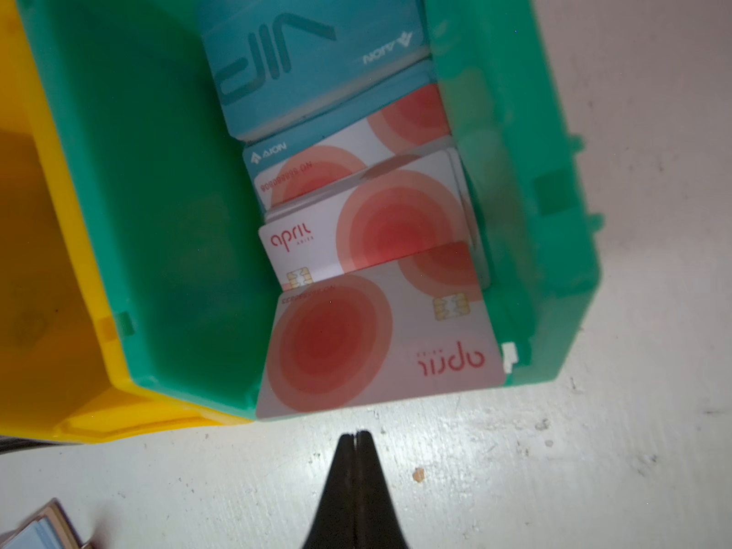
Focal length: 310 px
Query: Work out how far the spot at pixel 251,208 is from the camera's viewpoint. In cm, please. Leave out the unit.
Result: 14.4
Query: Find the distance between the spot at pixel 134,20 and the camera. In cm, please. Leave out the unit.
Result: 10.8
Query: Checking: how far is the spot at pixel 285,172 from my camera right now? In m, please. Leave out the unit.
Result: 0.134
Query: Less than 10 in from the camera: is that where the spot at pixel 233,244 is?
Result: yes
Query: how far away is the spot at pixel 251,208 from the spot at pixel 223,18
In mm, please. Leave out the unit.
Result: 71
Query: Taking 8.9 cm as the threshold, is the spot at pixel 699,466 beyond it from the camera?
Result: yes
